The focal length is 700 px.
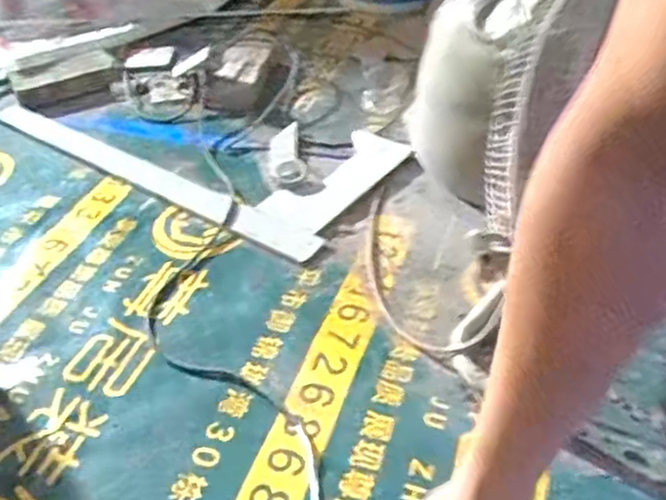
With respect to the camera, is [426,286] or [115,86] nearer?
[426,286]

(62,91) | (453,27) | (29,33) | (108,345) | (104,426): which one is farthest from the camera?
(29,33)

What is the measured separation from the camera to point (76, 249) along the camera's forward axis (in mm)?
1048

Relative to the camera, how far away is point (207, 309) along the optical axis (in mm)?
940

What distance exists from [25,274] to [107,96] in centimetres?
49.5

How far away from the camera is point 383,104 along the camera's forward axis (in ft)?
4.434

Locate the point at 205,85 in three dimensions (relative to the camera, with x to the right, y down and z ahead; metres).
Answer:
(-0.247, -0.318, 1.339)

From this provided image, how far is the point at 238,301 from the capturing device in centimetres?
95.4

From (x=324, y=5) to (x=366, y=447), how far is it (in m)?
1.190

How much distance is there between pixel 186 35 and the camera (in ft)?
5.254

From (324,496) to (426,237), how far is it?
435 millimetres

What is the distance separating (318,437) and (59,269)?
486 mm

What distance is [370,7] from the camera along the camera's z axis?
1.651 meters

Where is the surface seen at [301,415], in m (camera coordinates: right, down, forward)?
(-0.036, 0.191, 0.807)

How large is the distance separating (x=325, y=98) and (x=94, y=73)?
47.1cm

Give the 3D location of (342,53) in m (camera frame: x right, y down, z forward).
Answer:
(0.021, -0.424, 1.513)

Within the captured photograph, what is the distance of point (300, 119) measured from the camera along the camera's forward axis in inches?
50.70

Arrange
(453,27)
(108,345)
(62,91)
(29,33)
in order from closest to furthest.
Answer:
(108,345)
(453,27)
(62,91)
(29,33)

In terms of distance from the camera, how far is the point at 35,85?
4.481 feet

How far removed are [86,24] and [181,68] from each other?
355 millimetres

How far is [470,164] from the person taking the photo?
1020 millimetres

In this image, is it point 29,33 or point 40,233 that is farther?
point 29,33

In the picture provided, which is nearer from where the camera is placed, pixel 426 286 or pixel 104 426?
pixel 104 426
